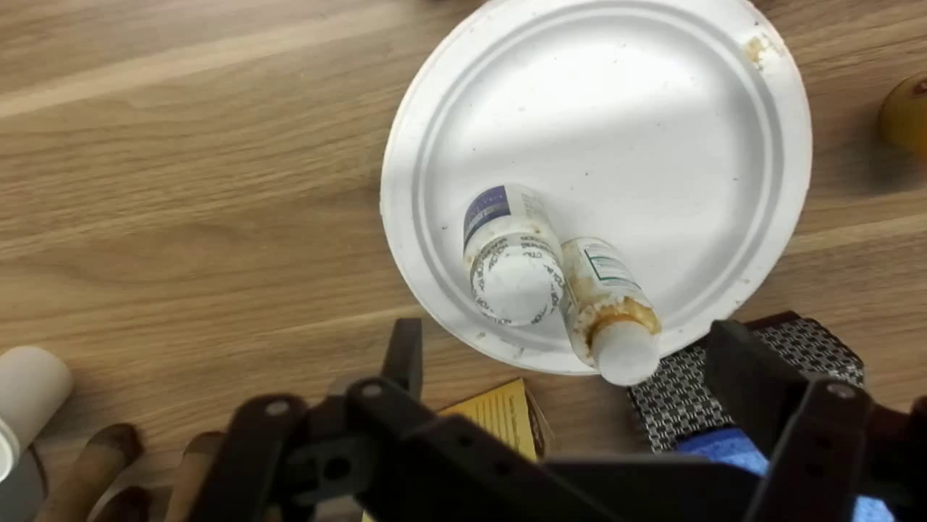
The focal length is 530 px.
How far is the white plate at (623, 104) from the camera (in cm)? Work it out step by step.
Physical span ~ 21.8 cm
Edge pixels: (381, 187), (807, 187)
Span in the image = 807 - 381 = 426 px
Distance from the camera = focal length * physical span / span in the image = 530 * 21.8 / 426 = 27.1 cm
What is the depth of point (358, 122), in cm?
27.9
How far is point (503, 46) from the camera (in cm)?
24.9
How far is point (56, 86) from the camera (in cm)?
27.2
